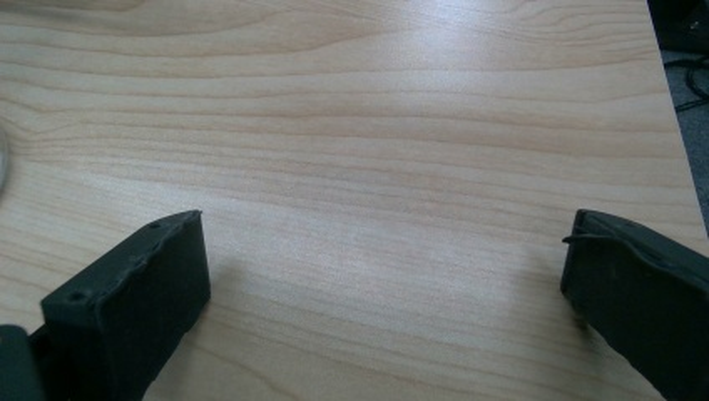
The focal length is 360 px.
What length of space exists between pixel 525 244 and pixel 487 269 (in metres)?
0.01

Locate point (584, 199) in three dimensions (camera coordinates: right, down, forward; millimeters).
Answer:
(69, 0, 108)

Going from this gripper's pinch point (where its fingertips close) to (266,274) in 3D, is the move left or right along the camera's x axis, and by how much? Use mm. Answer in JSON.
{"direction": "left", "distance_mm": 32}

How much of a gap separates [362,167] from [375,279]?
3.5cm

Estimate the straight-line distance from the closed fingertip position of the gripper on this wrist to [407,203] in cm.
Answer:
1.0

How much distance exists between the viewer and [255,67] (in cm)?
13.3

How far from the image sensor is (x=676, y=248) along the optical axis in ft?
0.21

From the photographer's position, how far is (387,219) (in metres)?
0.10

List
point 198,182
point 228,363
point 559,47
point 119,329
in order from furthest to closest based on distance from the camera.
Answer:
point 559,47
point 198,182
point 228,363
point 119,329

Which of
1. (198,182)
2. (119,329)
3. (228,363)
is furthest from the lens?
(198,182)

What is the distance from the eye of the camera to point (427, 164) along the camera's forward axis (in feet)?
0.37

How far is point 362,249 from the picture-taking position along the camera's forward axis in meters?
0.10

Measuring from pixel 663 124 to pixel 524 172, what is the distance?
54mm

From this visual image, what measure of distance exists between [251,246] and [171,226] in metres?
0.03

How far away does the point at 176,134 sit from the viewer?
120mm

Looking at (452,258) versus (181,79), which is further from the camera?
(181,79)

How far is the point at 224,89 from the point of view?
0.422 ft

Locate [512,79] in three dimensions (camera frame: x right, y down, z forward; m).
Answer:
(0.057, -0.043, 0.130)

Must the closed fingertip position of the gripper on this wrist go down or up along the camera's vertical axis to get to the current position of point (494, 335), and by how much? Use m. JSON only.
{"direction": "down", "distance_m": 0.027}

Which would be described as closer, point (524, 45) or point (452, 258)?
point (452, 258)

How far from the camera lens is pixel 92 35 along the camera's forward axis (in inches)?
5.59

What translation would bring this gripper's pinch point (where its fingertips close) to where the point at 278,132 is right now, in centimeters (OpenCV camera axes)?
(-3.4, -2.9, 0.7)

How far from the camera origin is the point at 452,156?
0.378ft

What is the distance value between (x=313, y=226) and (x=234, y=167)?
0.03 meters

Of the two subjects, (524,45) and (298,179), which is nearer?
(298,179)

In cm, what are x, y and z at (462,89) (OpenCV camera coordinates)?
(3.8, -3.9, 12.8)

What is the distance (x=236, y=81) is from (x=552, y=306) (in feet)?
0.40
